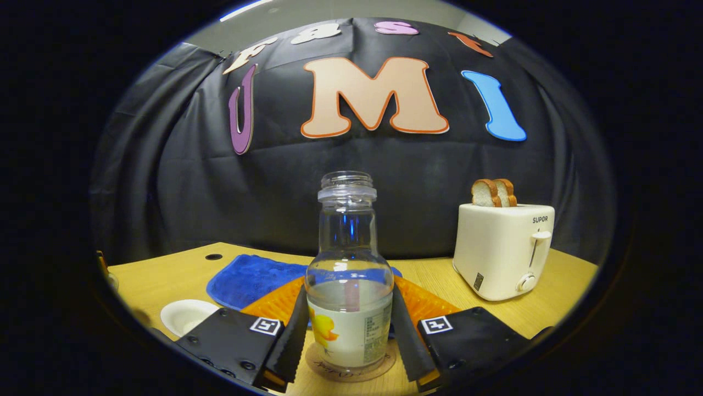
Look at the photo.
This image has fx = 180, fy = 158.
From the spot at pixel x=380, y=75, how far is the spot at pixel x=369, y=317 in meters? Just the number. 0.612
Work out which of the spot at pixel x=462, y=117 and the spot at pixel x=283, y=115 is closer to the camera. spot at pixel x=462, y=117
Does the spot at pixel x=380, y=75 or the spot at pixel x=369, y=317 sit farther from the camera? spot at pixel x=380, y=75
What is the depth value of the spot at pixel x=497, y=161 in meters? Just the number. 0.381
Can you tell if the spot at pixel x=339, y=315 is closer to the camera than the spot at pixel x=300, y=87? Yes
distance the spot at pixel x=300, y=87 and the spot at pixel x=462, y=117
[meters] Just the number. 0.516
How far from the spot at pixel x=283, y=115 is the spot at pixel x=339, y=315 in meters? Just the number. 0.580
